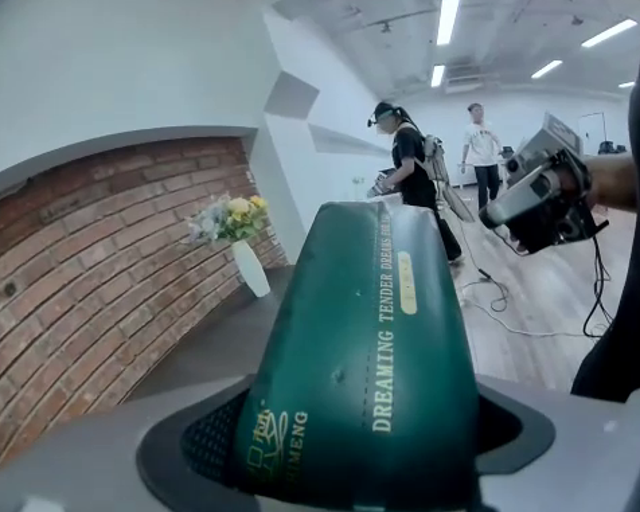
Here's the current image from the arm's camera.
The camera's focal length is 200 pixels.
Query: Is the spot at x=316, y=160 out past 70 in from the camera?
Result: nope
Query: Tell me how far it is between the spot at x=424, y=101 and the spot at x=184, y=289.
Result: 231.7 in
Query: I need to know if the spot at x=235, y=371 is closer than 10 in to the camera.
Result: nope
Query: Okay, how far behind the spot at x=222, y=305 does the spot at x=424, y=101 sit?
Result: 127.8 in
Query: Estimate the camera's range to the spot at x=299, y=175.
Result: 41.3 in
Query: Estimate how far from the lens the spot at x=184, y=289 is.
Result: 26.2 in
